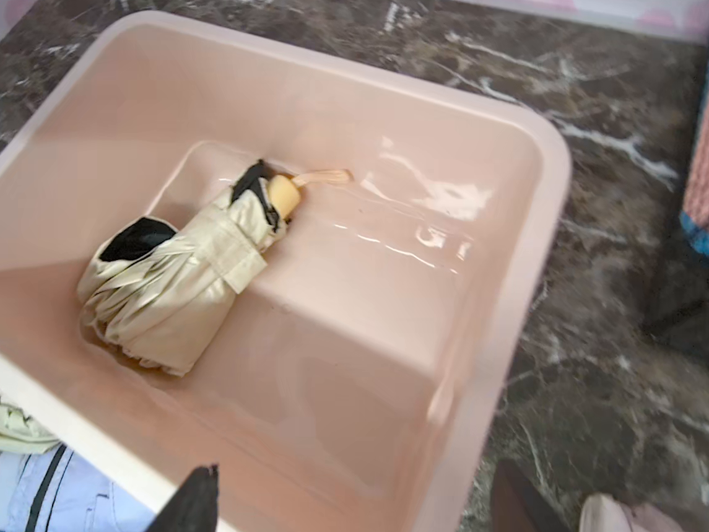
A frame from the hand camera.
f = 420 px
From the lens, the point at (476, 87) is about 16 in away.
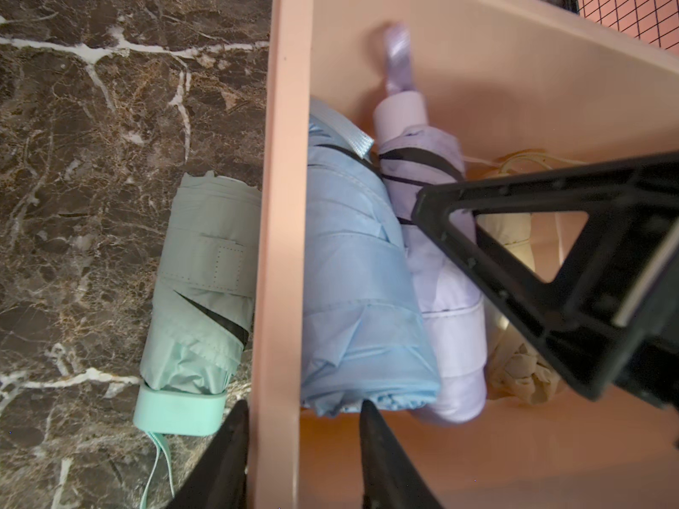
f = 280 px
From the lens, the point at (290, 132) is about 3 in away.
